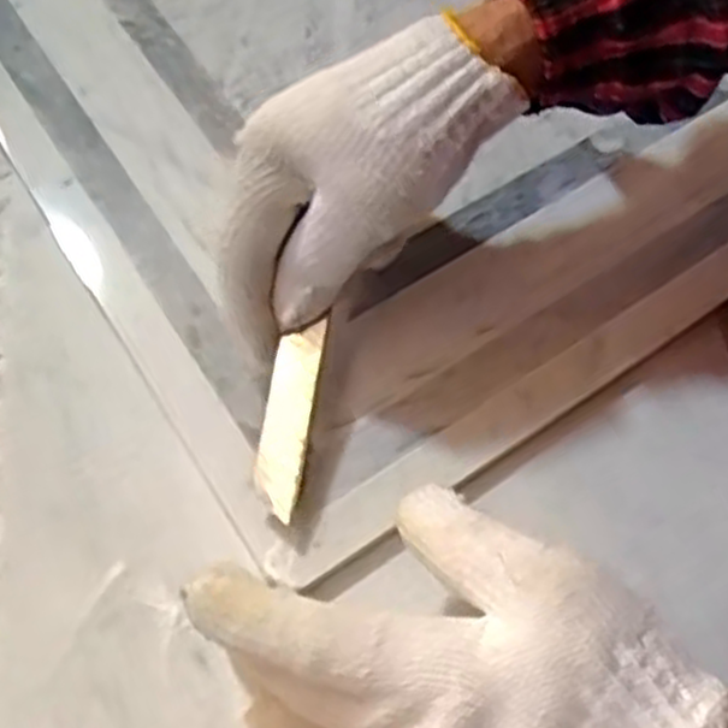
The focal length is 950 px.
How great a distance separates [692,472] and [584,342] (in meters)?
0.067

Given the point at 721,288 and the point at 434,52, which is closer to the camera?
the point at 434,52

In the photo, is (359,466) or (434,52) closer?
(434,52)

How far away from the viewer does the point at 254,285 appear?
35.0 cm

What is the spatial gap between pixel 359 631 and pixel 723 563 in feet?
0.524

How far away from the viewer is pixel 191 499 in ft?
1.222

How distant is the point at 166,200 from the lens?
42.3cm

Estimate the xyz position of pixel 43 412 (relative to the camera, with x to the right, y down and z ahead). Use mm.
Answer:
(-129, 18, 392)

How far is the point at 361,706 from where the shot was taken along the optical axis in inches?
11.74

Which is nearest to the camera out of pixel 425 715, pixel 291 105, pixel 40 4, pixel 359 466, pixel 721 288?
pixel 425 715

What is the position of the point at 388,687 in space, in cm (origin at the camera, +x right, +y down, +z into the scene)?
(0.7, 9.4, 29.1)

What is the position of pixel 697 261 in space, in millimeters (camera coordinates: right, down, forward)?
(148, -46, 417)

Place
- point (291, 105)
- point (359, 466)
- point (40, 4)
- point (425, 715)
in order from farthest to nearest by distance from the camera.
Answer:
point (40, 4)
point (359, 466)
point (291, 105)
point (425, 715)

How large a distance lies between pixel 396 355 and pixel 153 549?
119 mm

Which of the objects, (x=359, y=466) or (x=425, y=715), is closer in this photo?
(x=425, y=715)

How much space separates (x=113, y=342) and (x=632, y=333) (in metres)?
0.217

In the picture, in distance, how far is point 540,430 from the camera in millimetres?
387

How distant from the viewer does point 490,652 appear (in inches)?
11.33

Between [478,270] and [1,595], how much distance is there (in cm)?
22.6

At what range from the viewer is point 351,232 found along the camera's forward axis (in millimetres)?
327

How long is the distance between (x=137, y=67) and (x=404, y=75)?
7.73 inches

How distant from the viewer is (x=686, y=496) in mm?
385

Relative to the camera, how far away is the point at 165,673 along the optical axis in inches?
13.77
